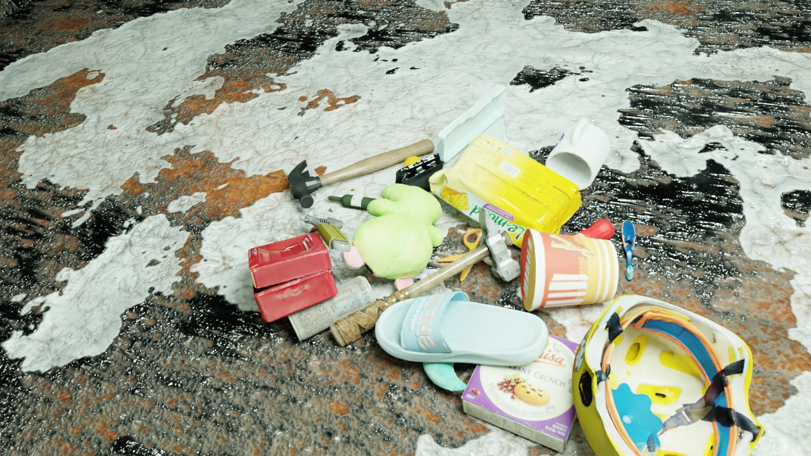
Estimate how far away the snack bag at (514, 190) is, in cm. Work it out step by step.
Edges: (445, 167), (557, 233)
Real size ≈ 22.8 cm
Apparent size = √((557 - 445)² + (233 - 167)²) = 130 px
Focal length ≈ 580 px
Depth = focal length × real size / apparent size = 580 × 22.8 / 130 = 101.7 cm
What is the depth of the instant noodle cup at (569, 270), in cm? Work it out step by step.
Edges: (520, 270), (618, 270)
Real size ≈ 14.9 cm
Apparent size = 618 - 520 = 98 px
Depth = focal length × real size / apparent size = 580 × 14.9 / 98 = 88.2 cm
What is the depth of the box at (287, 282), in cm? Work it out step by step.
Edges: (253, 286), (331, 266)
Real size ≈ 13.1 cm
Apparent size = √((331 - 253)² + (286 - 266)²) = 81 px
Depth = focal length × real size / apparent size = 580 × 13.1 / 81 = 93.8 cm
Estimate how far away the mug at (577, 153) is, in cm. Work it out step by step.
Edges: (597, 126), (563, 176)
Real size ≈ 11.1 cm
Apparent size = √((597 - 563)² + (176 - 126)²) = 60 px
Depth = focal length × real size / apparent size = 580 × 11.1 / 60 = 107.3 cm
